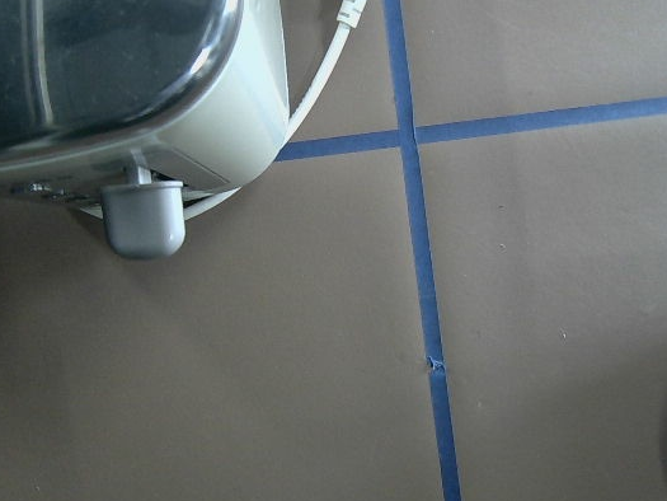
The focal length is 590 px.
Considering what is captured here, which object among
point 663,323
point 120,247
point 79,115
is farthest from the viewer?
point 663,323

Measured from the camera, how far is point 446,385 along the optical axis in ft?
1.129

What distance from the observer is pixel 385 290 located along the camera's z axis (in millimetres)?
345

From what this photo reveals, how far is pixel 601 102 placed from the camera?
34.5cm

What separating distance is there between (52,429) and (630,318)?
345mm

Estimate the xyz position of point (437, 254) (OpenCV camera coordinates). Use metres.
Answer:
(0.061, 0.003, 0.345)

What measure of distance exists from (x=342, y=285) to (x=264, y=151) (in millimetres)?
95

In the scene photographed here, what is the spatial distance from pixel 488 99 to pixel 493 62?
0.022 m

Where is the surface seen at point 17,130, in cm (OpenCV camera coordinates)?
(-8.6, -3.2, 16.4)

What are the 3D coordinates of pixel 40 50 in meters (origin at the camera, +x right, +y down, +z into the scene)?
(-0.078, -0.053, 0.161)

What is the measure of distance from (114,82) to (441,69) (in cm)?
22.7

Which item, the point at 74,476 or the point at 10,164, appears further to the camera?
the point at 74,476

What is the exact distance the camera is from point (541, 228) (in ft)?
1.130

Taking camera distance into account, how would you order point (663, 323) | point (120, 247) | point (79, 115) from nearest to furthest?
point (79, 115) → point (120, 247) → point (663, 323)

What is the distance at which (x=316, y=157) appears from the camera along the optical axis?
345 mm

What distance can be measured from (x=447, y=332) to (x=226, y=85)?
0.702 ft

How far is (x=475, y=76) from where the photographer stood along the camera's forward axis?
0.345 metres

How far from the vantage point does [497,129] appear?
345 millimetres

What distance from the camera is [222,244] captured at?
0.346 meters

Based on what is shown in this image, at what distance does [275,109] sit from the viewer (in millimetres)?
271

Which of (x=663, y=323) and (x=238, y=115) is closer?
(x=238, y=115)

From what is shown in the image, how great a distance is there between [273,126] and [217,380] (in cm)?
15.4
